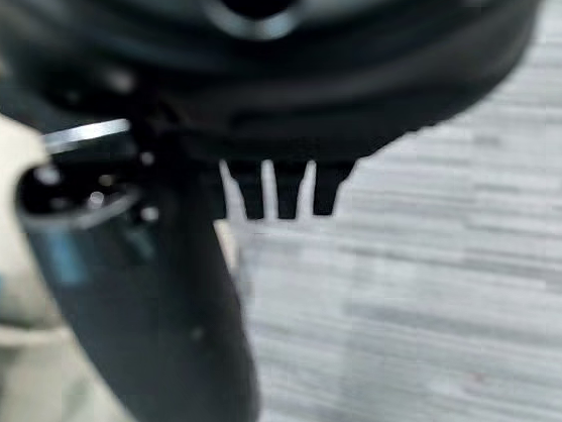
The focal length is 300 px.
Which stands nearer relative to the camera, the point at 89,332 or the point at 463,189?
the point at 89,332

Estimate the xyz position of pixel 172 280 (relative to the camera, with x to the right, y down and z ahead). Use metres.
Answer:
(-0.024, 0.015, 0.067)

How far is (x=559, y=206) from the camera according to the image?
0.599m

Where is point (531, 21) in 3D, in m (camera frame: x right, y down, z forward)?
(0.044, -0.033, 0.053)

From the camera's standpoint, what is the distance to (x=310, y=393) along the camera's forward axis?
53.9 cm

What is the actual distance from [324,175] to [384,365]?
54.5cm

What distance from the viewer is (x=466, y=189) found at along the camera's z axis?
2.143ft

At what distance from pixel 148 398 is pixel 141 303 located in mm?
30

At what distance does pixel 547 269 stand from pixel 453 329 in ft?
0.697

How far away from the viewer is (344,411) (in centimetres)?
51.5

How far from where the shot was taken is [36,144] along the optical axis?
295 millimetres

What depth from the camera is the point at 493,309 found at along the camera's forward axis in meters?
0.542

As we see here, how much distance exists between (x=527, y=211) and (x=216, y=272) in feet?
2.423

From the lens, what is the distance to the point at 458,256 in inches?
23.49

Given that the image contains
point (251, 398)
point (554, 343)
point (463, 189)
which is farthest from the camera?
point (463, 189)

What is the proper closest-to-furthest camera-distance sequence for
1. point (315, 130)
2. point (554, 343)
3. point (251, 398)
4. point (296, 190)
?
point (315, 130) → point (251, 398) → point (296, 190) → point (554, 343)

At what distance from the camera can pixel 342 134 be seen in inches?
2.55

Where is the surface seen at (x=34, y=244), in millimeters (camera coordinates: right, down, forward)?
(-47, 7, 59)

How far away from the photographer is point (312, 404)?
20.89 inches

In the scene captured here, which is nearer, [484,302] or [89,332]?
[89,332]

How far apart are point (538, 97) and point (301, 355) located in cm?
79.2

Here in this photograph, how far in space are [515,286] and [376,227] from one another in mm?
270
